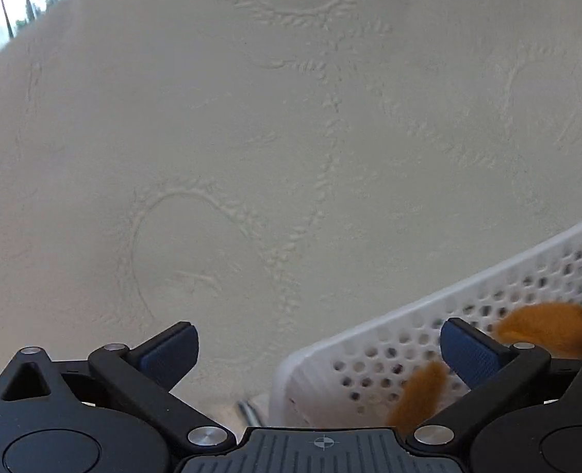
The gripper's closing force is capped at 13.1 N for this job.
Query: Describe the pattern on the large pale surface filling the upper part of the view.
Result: It has faint raised curving lines and loops.
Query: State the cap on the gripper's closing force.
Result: The closing force is capped at 13.1 N.
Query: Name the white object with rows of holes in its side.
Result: A plastic basket
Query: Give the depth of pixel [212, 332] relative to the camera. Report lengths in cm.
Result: 37.0
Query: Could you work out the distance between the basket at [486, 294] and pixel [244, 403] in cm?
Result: 28.3
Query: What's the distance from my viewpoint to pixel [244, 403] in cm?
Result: 39.2
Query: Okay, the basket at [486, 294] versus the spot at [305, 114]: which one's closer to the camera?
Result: basket
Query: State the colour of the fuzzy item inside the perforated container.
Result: It is orange-brown.
